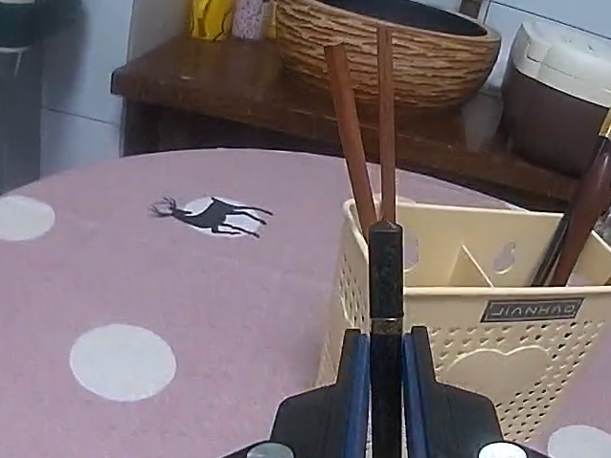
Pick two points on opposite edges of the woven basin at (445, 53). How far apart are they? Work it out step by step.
True size ≈ 34.5 cm
Edge pixels: (276, 22), (488, 75)
Size in the image = √((488 − 276)² + (75 − 22)²) = 219 px
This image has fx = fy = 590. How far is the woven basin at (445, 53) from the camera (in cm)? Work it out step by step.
Distance from the camera = focal length × true size / size in the image = 590 × 34.5 / 219 = 92.9 cm
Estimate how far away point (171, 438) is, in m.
0.30
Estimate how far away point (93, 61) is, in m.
0.87
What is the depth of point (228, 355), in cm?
37.6
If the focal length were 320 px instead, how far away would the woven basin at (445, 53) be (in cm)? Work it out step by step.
Distance from the camera = focal length × true size / size in the image = 320 × 34.5 / 219 = 50.4 cm
